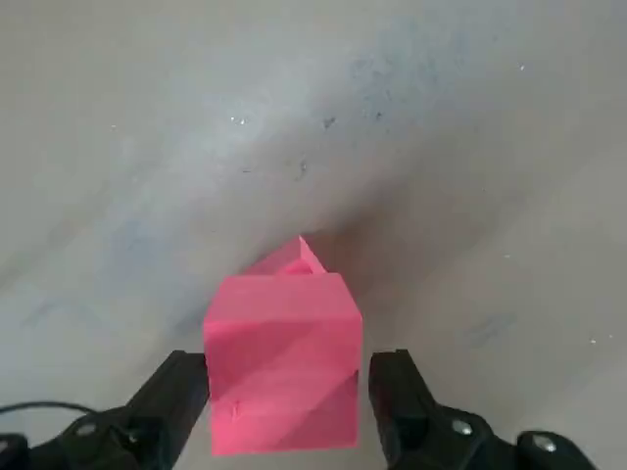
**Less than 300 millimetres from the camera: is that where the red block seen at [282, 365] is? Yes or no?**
yes

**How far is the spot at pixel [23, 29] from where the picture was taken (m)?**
It's about 0.226 metres away.

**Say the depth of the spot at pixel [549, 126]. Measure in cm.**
25.1 centimetres, roughly.

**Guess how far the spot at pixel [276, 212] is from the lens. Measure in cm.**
Depth: 25.6 centimetres.

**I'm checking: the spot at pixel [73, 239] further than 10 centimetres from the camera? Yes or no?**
yes

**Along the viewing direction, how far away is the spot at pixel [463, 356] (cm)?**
Maybe 28.4 centimetres.

